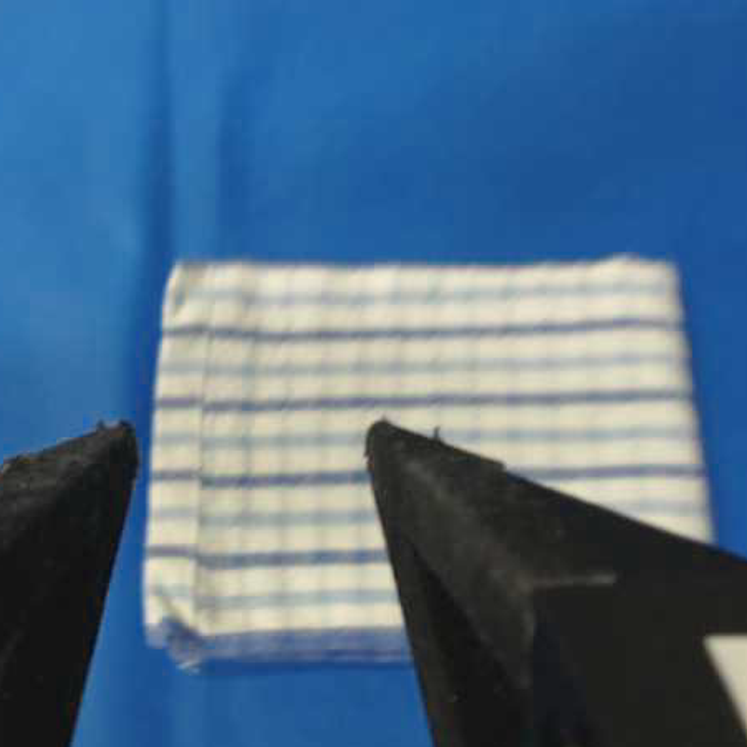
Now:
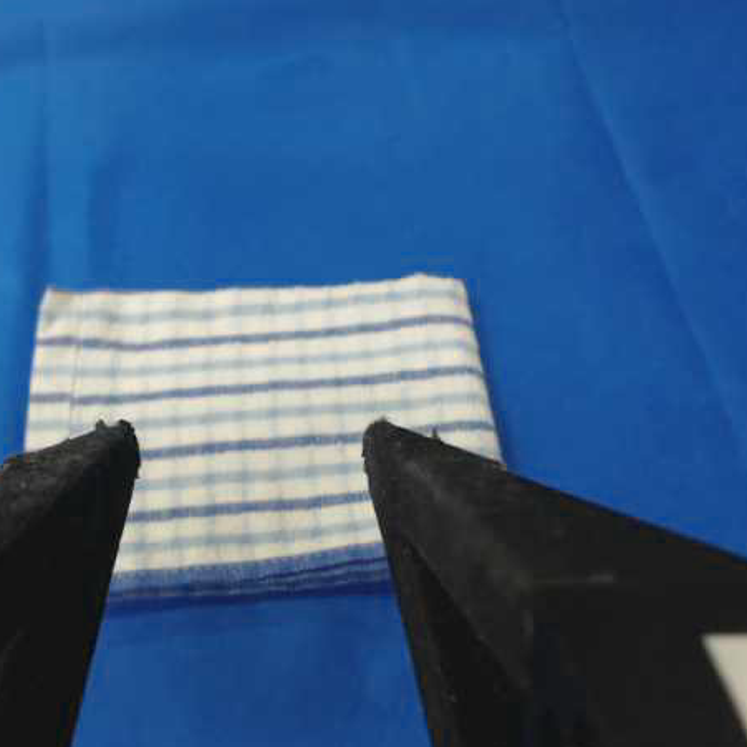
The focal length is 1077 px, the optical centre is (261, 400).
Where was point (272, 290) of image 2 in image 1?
[438, 272]
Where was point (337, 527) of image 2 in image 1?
hidden
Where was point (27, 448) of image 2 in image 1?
[153, 465]
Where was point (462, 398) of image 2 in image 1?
[666, 432]
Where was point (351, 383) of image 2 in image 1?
[530, 402]
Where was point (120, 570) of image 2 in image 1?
[257, 628]
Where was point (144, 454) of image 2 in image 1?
[285, 480]
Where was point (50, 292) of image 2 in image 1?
[179, 267]
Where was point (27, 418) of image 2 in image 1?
[153, 425]
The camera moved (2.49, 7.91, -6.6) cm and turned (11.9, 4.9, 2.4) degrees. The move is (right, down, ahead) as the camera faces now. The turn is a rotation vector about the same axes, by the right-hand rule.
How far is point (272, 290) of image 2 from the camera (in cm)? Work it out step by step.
Same point in image 1: (438, 272)
Lens distortion: small
With the camera's turn undone = (438, 272) rotated by (-11.9, -4.9, -2.4) degrees = (343, 491)
Parallax in y = 491 − 290 = 201 px
Pixels from centre = 491 − 400 = 91 px
Depth = (focal length × move down − pixels from centre × move ahead) ÷ parallax = (1077 × 7.91 − 91 × (-6.6)) ÷ 201 = (8519.07 − (-600.6)) ÷ 201 = 9119.67 ÷ 201 = 45.4 cm
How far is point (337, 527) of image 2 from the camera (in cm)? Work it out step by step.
Same point in image 1: hidden, so can't triangulate
Estimated depth ≈ 38.4 cm
